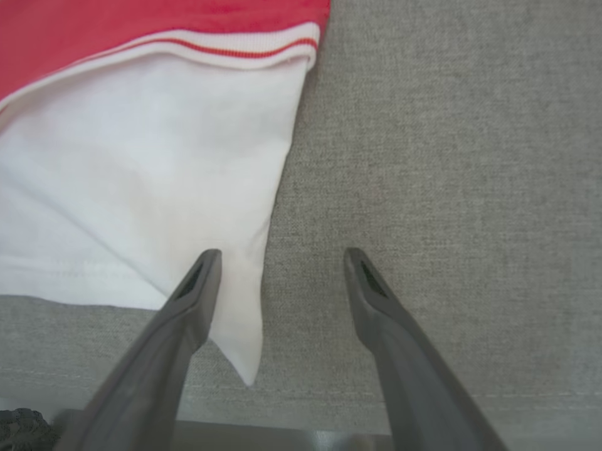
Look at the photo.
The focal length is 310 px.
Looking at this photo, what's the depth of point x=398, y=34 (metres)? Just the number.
0.107
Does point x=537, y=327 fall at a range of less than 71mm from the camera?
nope
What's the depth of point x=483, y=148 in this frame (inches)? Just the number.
4.0
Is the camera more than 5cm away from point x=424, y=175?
yep
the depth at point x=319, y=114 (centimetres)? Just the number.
10.6
